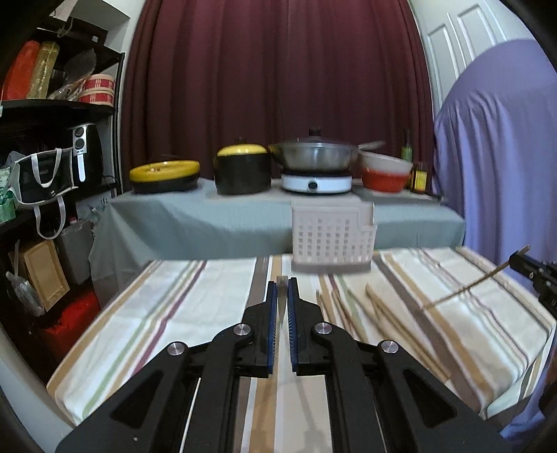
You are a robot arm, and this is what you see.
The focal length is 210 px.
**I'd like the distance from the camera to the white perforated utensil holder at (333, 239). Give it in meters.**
0.434 m

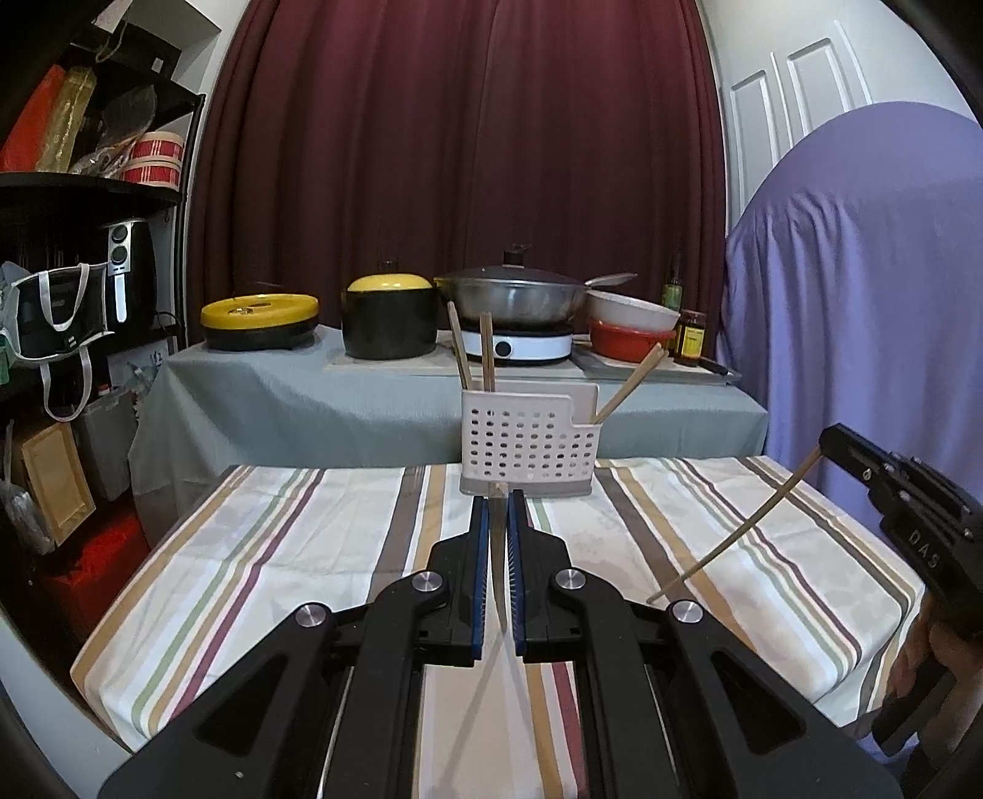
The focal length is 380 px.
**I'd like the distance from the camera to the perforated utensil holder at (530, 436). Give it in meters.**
0.479 m

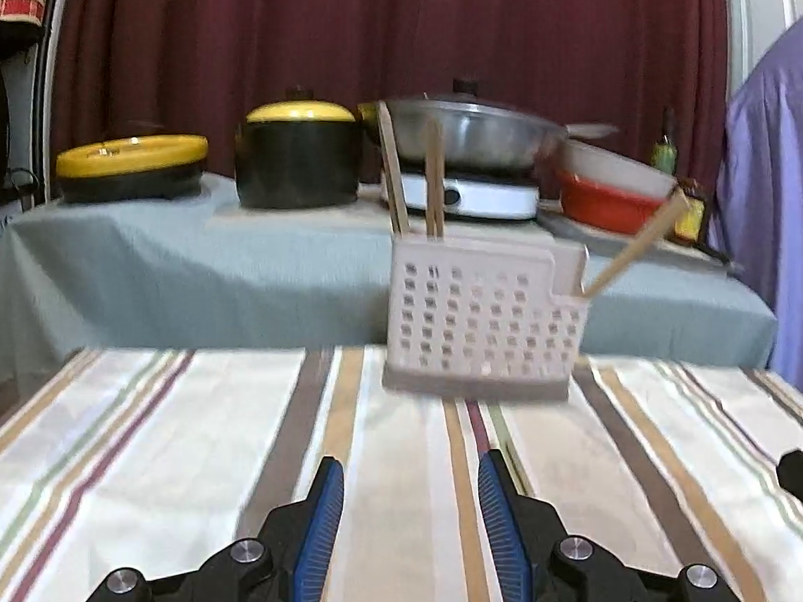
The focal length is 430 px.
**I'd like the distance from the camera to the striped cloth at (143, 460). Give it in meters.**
0.282 m

